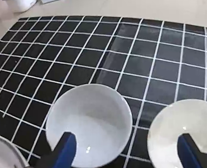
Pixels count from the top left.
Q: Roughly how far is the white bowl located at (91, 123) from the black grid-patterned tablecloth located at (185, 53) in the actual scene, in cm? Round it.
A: ~23 centimetres
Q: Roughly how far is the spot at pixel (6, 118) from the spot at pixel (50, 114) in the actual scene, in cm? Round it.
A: ~15 centimetres
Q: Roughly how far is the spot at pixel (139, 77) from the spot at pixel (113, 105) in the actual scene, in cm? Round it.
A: ~10 centimetres
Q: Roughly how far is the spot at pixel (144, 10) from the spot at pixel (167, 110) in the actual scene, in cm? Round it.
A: ~111 centimetres
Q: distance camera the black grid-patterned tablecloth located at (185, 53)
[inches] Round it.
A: ~13 inches
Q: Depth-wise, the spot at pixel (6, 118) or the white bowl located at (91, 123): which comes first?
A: the white bowl located at (91, 123)
